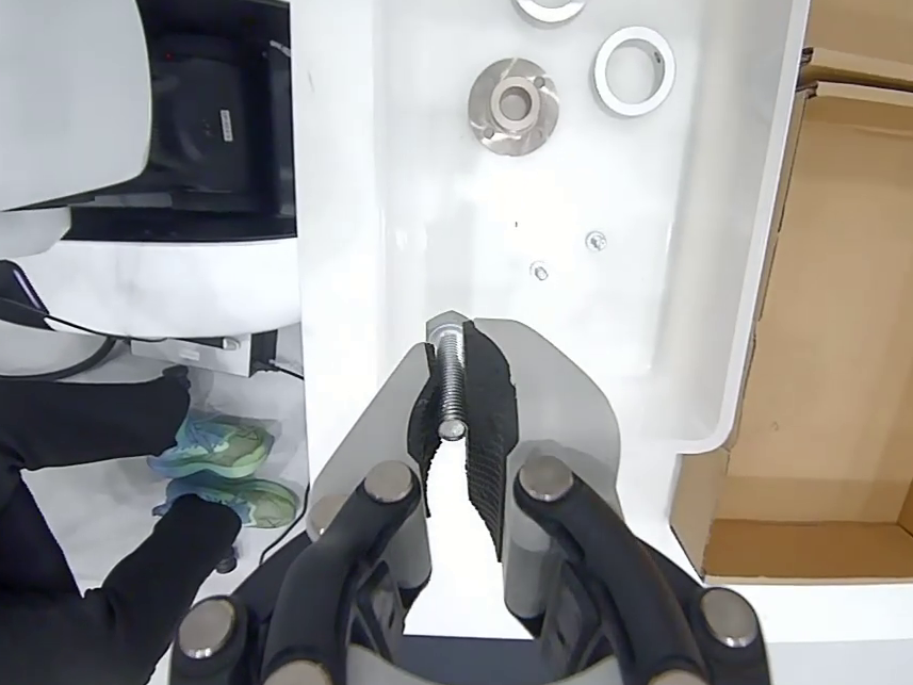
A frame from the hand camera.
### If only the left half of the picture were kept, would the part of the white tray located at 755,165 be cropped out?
yes

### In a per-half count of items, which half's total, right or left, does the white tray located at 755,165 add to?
right

